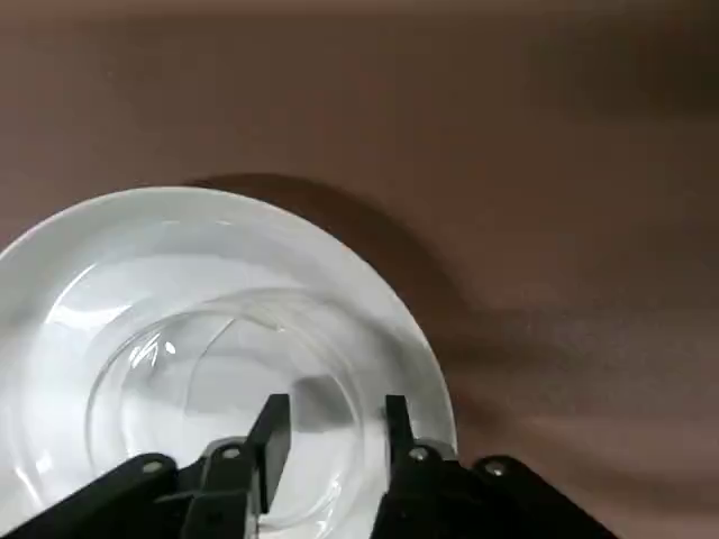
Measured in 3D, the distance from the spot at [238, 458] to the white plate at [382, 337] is 6.5 centimeters.
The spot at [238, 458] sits 10.6 centimeters from the camera.
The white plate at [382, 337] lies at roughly 15.4 centimeters from the camera.
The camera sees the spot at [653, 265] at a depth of 15.0 centimeters.
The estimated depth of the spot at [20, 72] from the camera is 15.5 centimeters.
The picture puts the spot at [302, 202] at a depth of 15.5 centimeters.
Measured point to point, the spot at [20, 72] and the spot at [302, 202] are 11.1 centimeters apart.
